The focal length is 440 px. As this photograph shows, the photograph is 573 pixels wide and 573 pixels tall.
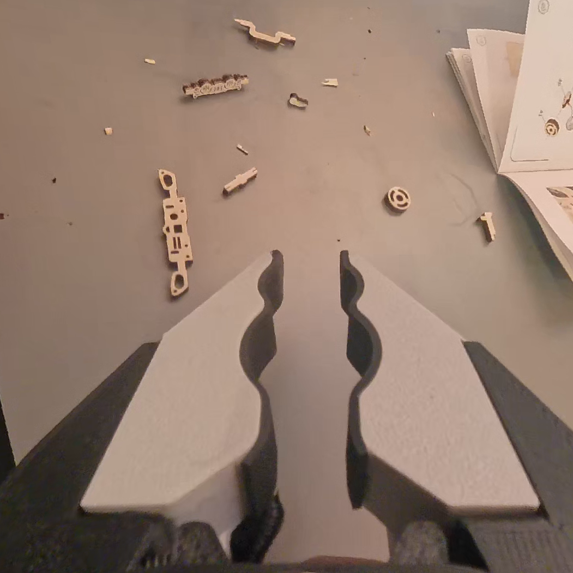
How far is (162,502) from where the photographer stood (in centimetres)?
6.4

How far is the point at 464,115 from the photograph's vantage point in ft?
0.841

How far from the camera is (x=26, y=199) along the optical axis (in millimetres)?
177

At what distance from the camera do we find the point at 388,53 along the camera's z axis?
26.0cm

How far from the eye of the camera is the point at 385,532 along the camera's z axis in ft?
0.525

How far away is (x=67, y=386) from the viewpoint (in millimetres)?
156

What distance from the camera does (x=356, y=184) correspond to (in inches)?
8.60

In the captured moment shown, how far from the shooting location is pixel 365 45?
257 millimetres

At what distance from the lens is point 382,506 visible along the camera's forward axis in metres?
0.071
